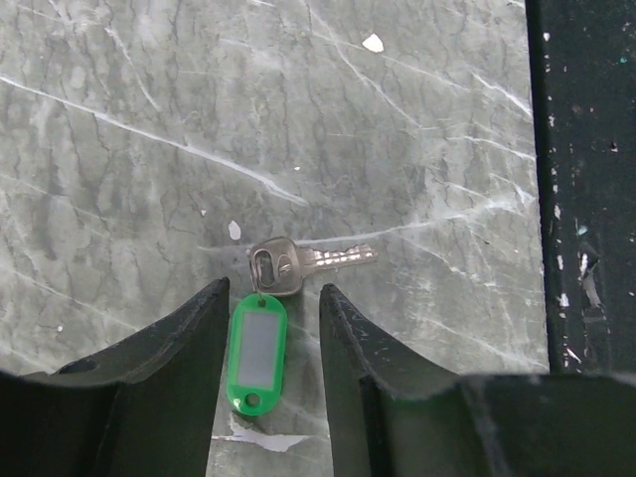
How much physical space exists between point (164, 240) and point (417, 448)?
0.152 meters

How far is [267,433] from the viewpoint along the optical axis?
0.172 metres

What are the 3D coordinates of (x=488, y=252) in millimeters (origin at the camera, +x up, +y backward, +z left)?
(-6, -190, -74)

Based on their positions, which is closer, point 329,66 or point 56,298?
point 56,298

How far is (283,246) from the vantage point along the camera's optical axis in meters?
0.181

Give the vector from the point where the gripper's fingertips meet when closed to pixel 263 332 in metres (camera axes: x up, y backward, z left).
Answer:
(-0.019, -0.024, 0.006)

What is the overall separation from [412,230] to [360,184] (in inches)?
1.19

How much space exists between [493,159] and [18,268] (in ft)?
0.690

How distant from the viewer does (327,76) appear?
0.194 metres

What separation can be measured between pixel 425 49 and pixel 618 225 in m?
0.116

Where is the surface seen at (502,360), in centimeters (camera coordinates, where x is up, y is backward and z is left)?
(-5.1, -18.5, -7.7)

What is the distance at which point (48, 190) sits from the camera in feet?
0.577

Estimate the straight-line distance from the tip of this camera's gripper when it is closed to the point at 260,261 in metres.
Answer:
0.034

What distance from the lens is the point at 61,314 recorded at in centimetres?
17.0

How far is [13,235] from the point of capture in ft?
0.564

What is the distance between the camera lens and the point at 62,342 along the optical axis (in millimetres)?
168

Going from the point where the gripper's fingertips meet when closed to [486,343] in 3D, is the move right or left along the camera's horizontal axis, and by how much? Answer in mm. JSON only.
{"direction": "right", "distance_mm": 86}

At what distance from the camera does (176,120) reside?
18.5 cm

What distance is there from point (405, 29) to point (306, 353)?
15.3cm

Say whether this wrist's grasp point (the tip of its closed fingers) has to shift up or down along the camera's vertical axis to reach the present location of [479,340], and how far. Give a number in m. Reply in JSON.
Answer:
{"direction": "down", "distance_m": 0.025}

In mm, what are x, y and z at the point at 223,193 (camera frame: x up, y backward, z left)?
(19, -183, 41)

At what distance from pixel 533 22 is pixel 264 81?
0.425ft

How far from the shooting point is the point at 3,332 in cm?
16.7
